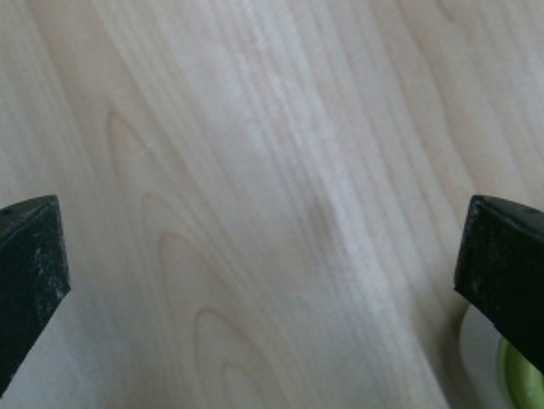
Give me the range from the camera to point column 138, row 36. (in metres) About 0.136 m.
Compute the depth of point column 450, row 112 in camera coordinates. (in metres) About 0.155 m.
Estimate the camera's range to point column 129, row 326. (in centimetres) About 13.7 cm.
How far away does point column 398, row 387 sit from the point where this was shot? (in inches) About 6.0 in.
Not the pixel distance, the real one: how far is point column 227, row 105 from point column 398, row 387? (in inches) About 4.7 in.
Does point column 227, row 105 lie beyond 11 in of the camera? No.
